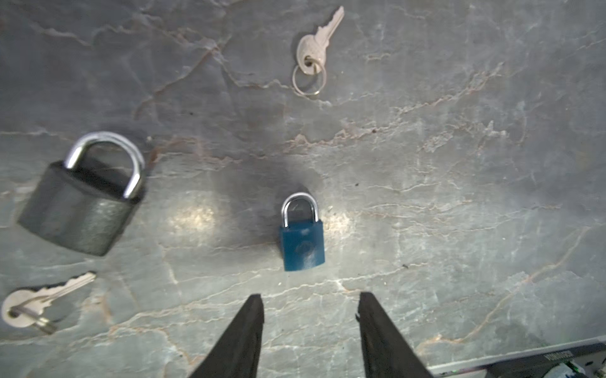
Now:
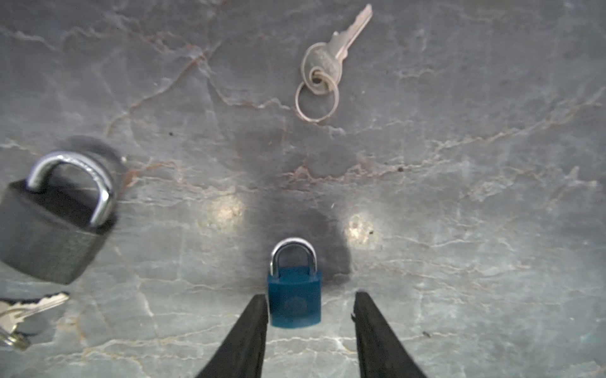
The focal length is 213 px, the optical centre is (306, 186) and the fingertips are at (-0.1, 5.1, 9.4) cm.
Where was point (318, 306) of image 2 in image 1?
[322, 250]
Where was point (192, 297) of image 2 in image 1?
[213, 260]
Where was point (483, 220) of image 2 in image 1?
[436, 167]
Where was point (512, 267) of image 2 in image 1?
[460, 202]
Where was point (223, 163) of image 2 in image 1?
[237, 136]
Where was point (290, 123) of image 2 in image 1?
[289, 99]
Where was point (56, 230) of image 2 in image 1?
[96, 202]
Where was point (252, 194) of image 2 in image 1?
[261, 160]
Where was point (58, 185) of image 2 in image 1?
[90, 166]
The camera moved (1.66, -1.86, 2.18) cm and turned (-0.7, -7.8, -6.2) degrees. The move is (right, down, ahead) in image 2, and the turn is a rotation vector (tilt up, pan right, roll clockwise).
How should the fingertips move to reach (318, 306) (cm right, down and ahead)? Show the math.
Match in image 1: (322, 250)
Lens distortion: small
Corrected for the turn = (322, 250) rotated by (0.7, 7.8, 6.2) degrees = (344, 251)
Parallax in y = 251 − 306 = -55 px
Pixels from centre = 251 − 186 = 65 px
Depth = (focal length × move down − pixels from centre × move ahead) ÷ parallax = (213 × (-1.86) − 65 × 2.18) ÷ (-55) = (-396.18 − 141.7) ÷ (-55) = -537.88 ÷ (-55) = 9.8 cm
Right of the camera ≈ 0.5 cm
Down from the camera ≈ 5.2 cm
Offset = (right, down, depth) − fingertips = (0.5, 5.2, 9.8) − (-0.1, 5.1, 9.4) = (0.6, 0.1, 0.4) cm
Would the fingertips close on that exact spot? yes
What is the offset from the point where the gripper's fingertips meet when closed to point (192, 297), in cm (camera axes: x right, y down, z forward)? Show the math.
Match in image 1: (213, 260)
Lens distortion: small
Corrected for the turn = (213, 260) rotated by (0.7, 7.8, 6.2) degrees = (239, 245)
Parallax in y = 245 − 297 = -52 px
Pixels from centre = 245 − 186 = 59 px
Depth = (focal length × move down − pixels from centre × move ahead) ÷ parallax = (213 × (-1.86) − 59 × 2.18) ÷ (-52) = (-396.18 − 128.62) ÷ (-52) = -524.8 ÷ (-52) = 10.1 cm
Right of the camera ≈ -5.5 cm
Down from the camera ≈ 5.0 cm
Offset = (right, down, depth) − fingertips = (-5.5, 5.0, 10.1) − (-0.1, 5.1, 9.4) = (-5.4, -0.1, 0.7) cm
Would the fingertips close on that exact spot? no
